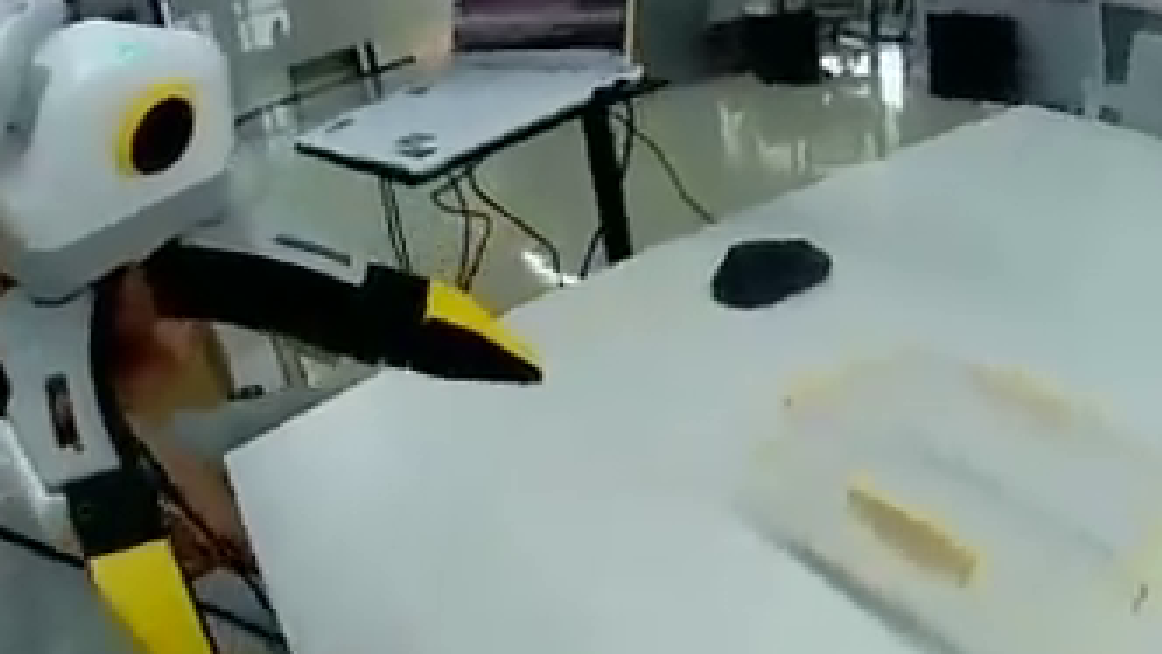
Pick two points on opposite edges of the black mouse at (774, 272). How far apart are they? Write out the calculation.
True span ≈ 9.1 cm
Endpoints: (715, 272), (827, 272)
Span in pixels = 827 − 715 = 112 px
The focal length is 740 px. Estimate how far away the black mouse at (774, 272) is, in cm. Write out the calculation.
Depth = focal length × true span / span in pixels = 740 × 9.1 / 112 = 60.1 cm
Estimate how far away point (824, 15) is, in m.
4.777
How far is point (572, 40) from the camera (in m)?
0.708
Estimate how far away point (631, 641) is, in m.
0.319
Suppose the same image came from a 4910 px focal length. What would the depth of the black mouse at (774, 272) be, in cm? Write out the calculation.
Depth = focal length × true span / span in pixels = 4910 × 9.1 / 112 = 398.9 cm
